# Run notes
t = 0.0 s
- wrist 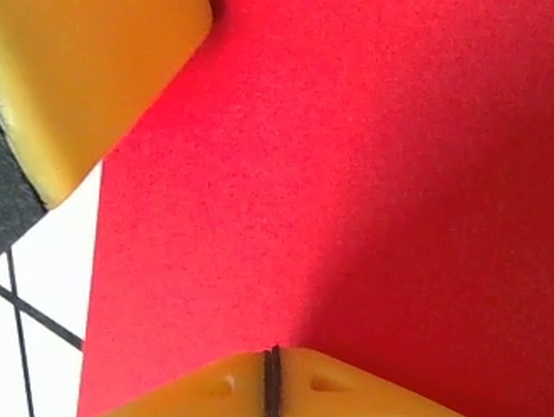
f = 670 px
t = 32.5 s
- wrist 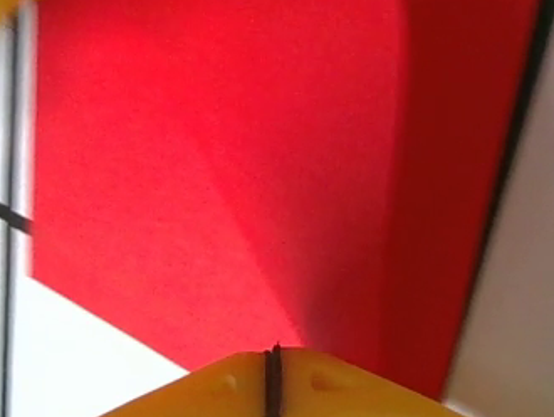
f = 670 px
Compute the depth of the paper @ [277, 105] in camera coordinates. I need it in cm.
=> Approx. 10.3 centimetres
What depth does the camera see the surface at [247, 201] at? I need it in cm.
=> Approx. 11.1 centimetres
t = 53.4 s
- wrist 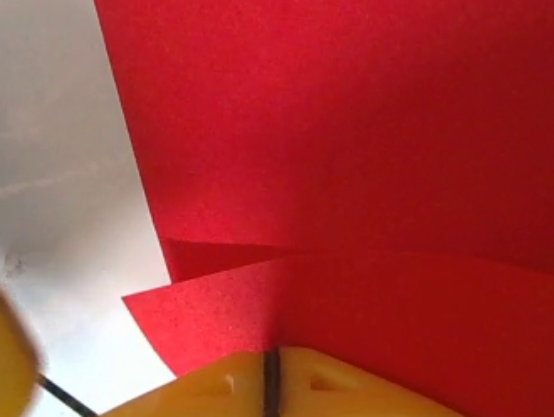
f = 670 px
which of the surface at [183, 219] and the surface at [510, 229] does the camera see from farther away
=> The surface at [183, 219]
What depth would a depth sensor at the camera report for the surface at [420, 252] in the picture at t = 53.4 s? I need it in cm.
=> Approx. 7.4 centimetres
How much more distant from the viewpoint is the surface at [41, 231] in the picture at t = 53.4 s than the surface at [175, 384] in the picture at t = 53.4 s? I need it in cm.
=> Approx. 5.9 centimetres
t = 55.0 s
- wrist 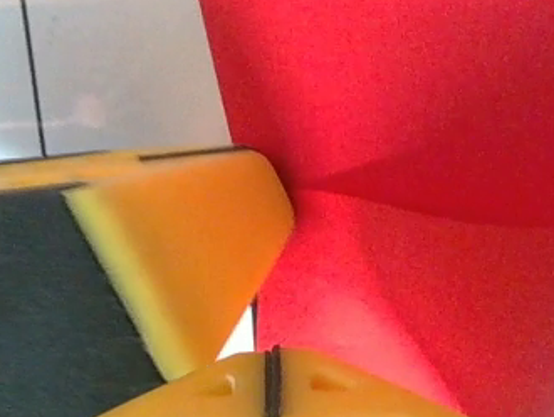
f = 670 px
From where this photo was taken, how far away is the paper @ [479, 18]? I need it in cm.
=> Approx. 8.4 centimetres
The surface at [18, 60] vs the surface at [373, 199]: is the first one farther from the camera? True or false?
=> True
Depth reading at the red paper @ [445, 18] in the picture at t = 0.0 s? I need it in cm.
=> Approx. 7.7 centimetres
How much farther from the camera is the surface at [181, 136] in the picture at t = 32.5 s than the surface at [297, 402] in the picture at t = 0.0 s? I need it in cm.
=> 3.8 centimetres
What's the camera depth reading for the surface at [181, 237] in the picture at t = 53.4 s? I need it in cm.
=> Approx. 10.5 centimetres
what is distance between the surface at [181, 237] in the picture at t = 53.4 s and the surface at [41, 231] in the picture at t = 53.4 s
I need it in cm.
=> Approx. 5.0 centimetres
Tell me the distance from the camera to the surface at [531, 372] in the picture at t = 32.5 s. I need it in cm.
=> Approx. 9.2 centimetres
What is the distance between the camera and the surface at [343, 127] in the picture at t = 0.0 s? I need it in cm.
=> Approx. 9.2 centimetres
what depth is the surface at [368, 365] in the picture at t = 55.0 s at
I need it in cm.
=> Approx. 11.8 centimetres
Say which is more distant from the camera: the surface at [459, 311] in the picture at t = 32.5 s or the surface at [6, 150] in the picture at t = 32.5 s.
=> The surface at [6, 150] in the picture at t = 32.5 s
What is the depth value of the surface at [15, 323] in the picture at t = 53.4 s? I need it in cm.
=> Approx. 8.2 centimetres
